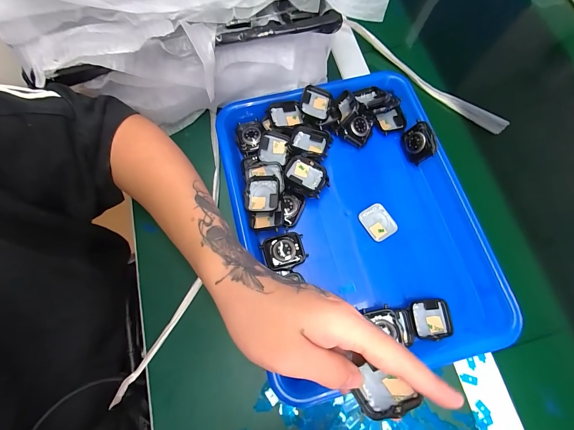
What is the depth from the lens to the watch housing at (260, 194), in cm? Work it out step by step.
Opposite edges: (262, 176), (262, 212)
Actual size parallel to the image plane ≈ 4.1 cm
Apparent size = 212 - 176 = 36 px
Focal length ≈ 280 px
Depth = focal length * actual size / apparent size = 280 * 4.1 / 36 = 31.9 cm
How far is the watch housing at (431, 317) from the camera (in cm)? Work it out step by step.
Opposite edges: (427, 299), (435, 340)
Actual size parallel to the image plane ≈ 4.2 cm
Apparent size = sqrt((435 - 427)^2 + (340 - 299)^2) = 42 px
Depth = focal length * actual size / apparent size = 280 * 4.2 / 42 = 28.0 cm
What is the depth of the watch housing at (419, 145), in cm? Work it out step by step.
Opposite edges: (410, 127), (429, 157)
Actual size parallel to the image plane ≈ 4.2 cm
Apparent size = sqrt((429 - 410)^2 + (157 - 127)^2) = 36 px
Depth = focal length * actual size / apparent size = 280 * 4.2 / 36 = 32.7 cm
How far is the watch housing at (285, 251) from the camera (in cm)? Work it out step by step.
Opposite edges: (264, 258), (303, 246)
Actual size parallel to the image plane ≈ 4.4 cm
Apparent size = sqrt((303 - 264)^2 + (258 - 246)^2) = 41 px
Depth = focal length * actual size / apparent size = 280 * 4.4 / 41 = 30.0 cm
